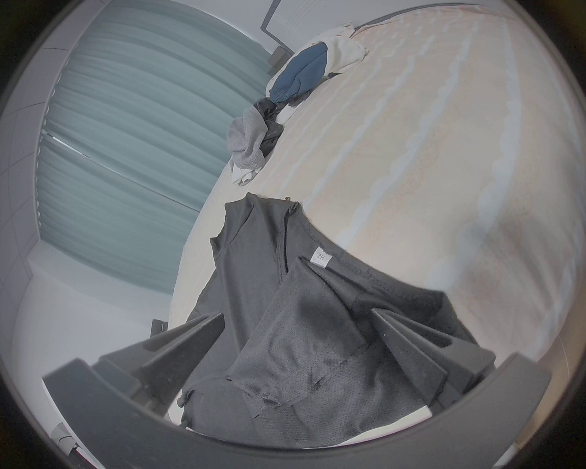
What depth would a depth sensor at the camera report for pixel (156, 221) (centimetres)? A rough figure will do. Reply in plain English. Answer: Depth: 144 centimeters.
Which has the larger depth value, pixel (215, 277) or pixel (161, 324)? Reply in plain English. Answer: Pixel (161, 324).
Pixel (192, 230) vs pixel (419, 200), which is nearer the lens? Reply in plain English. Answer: It's pixel (419, 200).
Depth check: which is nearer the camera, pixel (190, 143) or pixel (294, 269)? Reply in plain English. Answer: Closer: pixel (294, 269)
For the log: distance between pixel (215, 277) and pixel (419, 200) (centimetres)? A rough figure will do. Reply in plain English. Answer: My estimate is 37 centimeters.
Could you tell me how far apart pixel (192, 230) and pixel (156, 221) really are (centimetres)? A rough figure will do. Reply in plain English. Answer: Around 73 centimeters, point to point.
